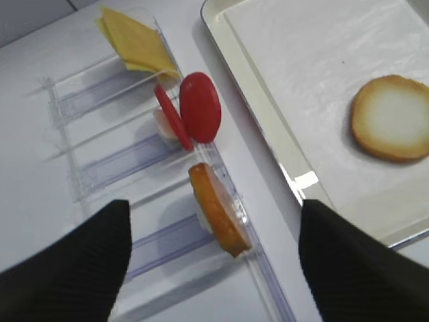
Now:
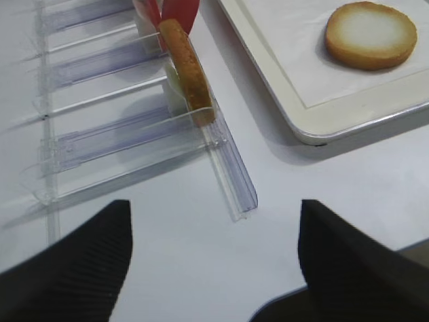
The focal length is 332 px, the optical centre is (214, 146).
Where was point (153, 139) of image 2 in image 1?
[193, 250]
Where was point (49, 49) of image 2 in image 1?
[73, 143]
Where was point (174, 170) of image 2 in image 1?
[218, 285]
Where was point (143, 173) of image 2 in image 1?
[190, 289]
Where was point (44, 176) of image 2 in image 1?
hidden
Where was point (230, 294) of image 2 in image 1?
out of view
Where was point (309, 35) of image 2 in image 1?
[333, 115]
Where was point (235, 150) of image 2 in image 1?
[271, 261]
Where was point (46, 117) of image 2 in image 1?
hidden
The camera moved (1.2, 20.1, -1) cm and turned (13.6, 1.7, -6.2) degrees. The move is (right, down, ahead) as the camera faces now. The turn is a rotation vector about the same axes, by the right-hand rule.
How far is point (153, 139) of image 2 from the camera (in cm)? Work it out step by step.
Same point in image 1: (193, 250)
Lens distortion: small
Without the rotation = (193, 250) rotated by (-13.6, -1.7, 6.2) degrees = (163, 342)
Shift in y = 342 - 139 = 203 px
Pixels from centre = 342 - 146 = 196 px
Depth = (focal length × move down - pixels from centre × move ahead) / shift = (332 × 20.1 - 196 × (-1)) / 203 = (6673.2 - (-196)) / 203 = 6869.2 / 203 = 33.8 cm
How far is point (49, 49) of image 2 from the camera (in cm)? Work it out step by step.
Same point in image 1: (73, 143)
Lens distortion: small
Without the rotation = (73, 143) rotated by (-13.6, -1.7, 6.2) degrees = (55, 207)
Shift in y = 207 - 49 = 158 px
Pixels from centre = 207 - 146 = 61 px
Depth = (focal length × move down - pixels from centre × move ahead) / shift = (332 × 20.1 - 61 × (-1)) / 158 = (6673.2 - (-61)) / 158 = 6734.2 / 158 = 42.6 cm
